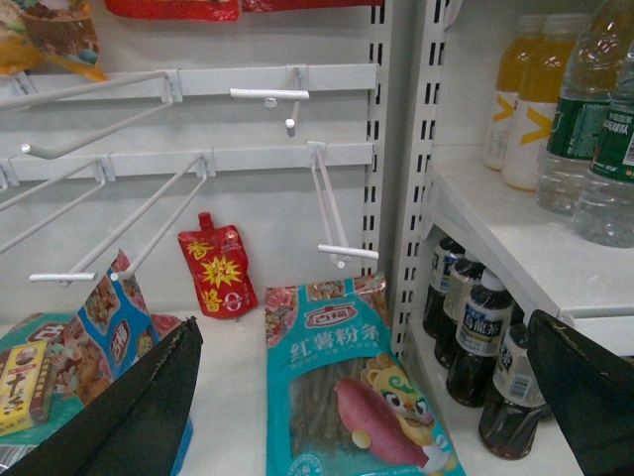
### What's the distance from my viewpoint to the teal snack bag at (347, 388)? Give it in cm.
Its depth is about 46.6 cm.

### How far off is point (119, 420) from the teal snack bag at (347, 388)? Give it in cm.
I'd say 42.5 cm.

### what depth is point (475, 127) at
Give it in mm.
Looks like 564 mm.

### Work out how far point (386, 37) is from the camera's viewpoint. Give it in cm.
50.1 cm.

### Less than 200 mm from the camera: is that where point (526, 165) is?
no

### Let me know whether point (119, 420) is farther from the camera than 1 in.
yes

